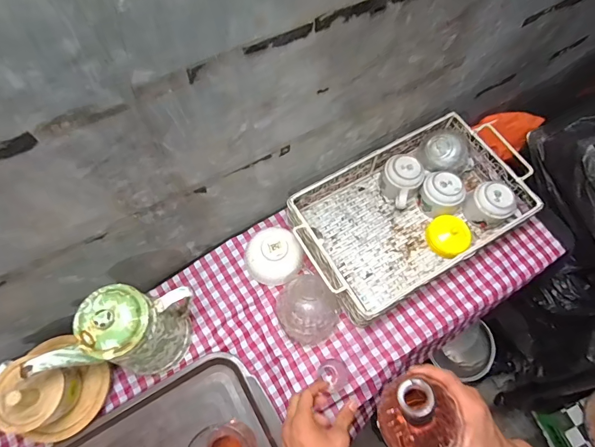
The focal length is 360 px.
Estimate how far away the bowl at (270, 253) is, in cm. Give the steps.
Opposite edges: (274, 226), (274, 286)
Real span ≈ 10.9 cm
Apparent span = 286 - 226 = 60 px
Depth = focal length × real span / apparent span = 360 × 10.9 / 60 = 65.4 cm
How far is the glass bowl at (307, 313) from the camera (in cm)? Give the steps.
Opposite edges: (287, 283), (327, 338)
Real span ≈ 11.7 cm
Apparent span = √((327 - 287)² + (338 - 283)²) = 68 px
Depth = focal length × real span / apparent span = 360 × 11.7 / 68 = 61.9 cm
